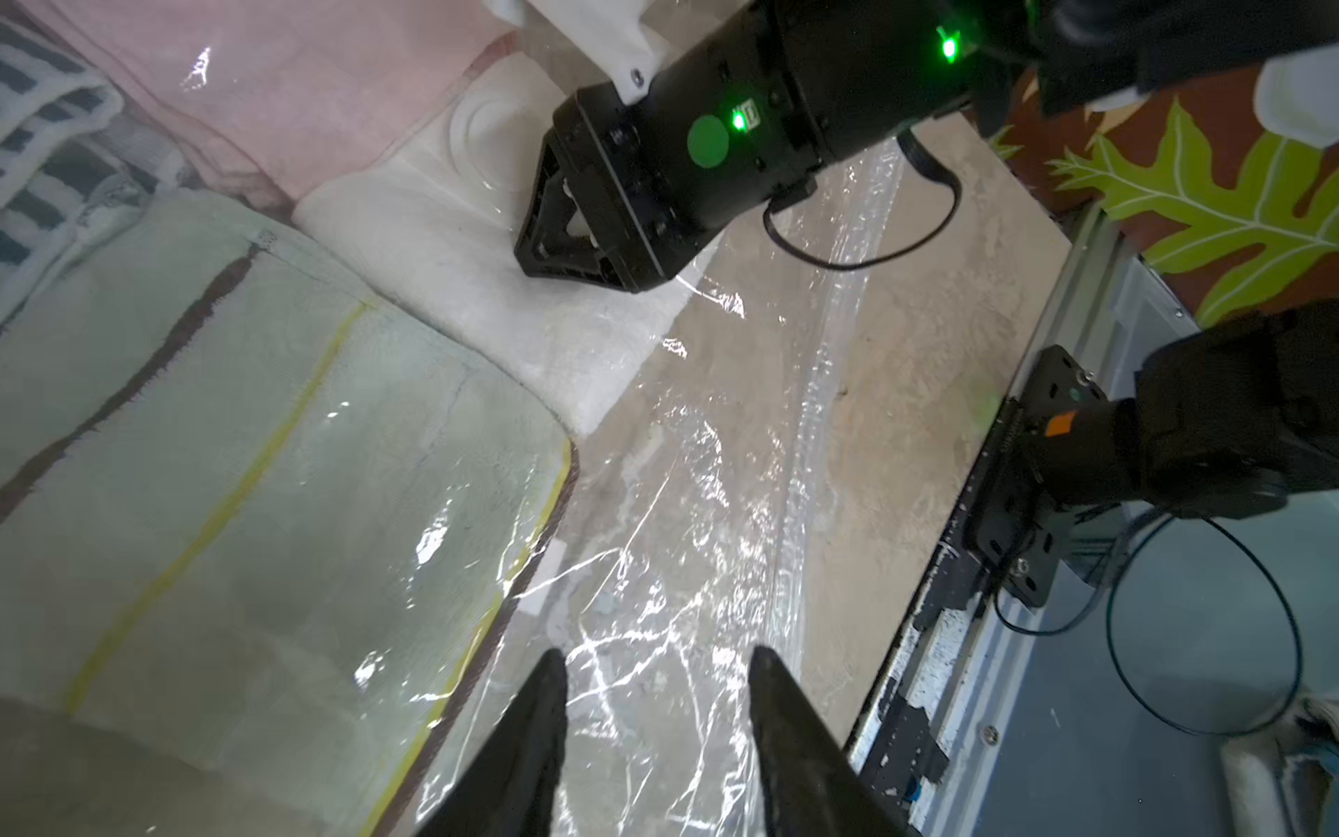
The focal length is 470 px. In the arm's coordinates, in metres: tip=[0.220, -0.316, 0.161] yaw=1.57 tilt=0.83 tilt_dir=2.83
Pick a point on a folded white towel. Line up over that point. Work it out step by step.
Folded white towel: pixel (506, 305)
Where the gripper would land: (570, 613)
Offset right in the image: about -0.043 m
Offset up in the image: about 0.138 m
Image right, in the arm's axes = (cos(yaw), sin(yaw)) = (cos(1.57), sin(1.57)) = (0.001, 1.000)
Image up, in the arm's axes = (-sin(yaw), cos(yaw)) = (-1.000, 0.001)
Move = offset right * image right + offset up * image up = -0.043 * (0.001, 1.000) + 0.138 * (-1.000, 0.001) = (-0.138, -0.043) m
New position = tip + move = (0.220, -0.316) + (-0.138, -0.043) = (0.082, -0.359) m
Length of the move = sqrt((-0.138)^2 + (-0.043)^2) = 0.145 m
Lined up to begin with (within 0.02 m)? 0.145 >= 0.02, so no
